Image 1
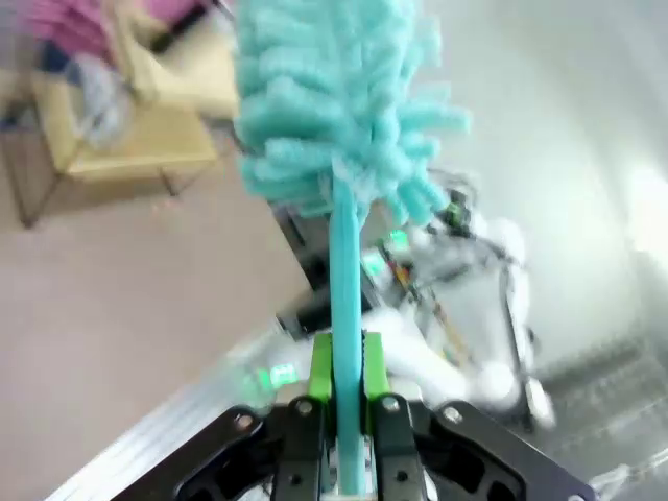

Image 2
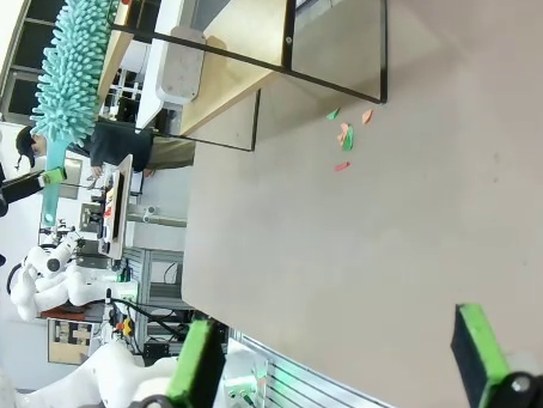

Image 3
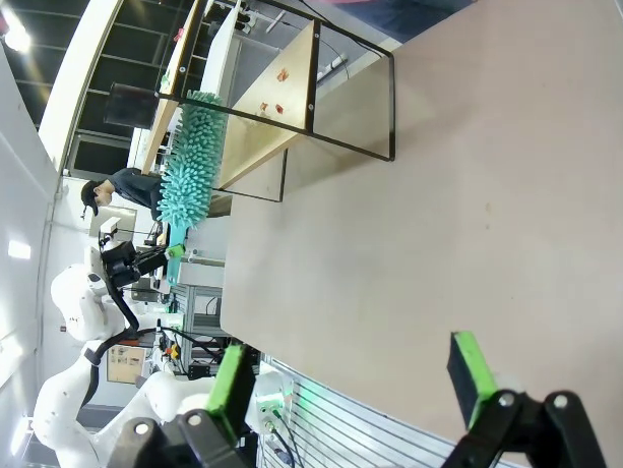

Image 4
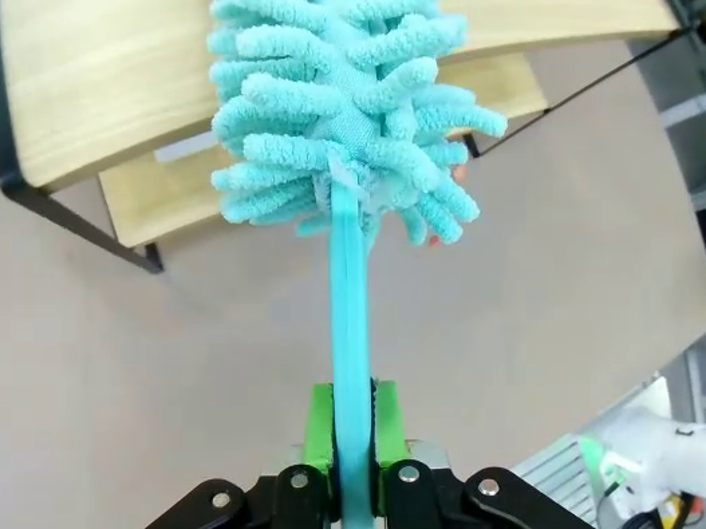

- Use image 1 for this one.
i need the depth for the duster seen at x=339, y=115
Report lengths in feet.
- 0.4 feet, roughly.
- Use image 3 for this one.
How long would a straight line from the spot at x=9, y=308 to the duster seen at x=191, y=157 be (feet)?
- 13.2 feet or so.
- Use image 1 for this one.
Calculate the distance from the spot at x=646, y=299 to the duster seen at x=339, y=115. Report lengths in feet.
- ~14.1 feet
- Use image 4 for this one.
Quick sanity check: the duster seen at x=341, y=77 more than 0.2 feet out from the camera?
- yes
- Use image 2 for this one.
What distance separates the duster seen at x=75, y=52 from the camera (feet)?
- Roughly 1.9 feet.
